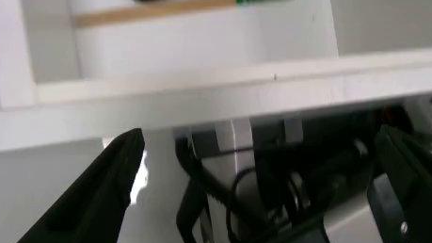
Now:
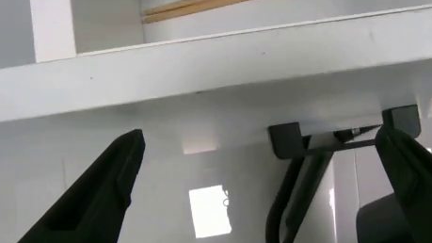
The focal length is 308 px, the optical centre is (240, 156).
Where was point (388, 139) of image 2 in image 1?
on the gripper
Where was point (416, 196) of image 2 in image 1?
on the gripper
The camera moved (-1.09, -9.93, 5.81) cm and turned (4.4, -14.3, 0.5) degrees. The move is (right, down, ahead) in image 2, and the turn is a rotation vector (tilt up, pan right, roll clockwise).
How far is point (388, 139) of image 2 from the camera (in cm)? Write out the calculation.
In image 1: it moves with the camera, so can't triangulate
Estimated depth ≈ 11.8 cm
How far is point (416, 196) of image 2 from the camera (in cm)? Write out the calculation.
In image 1: it moves with the camera, so can't triangulate
Estimated depth ≈ 10.1 cm
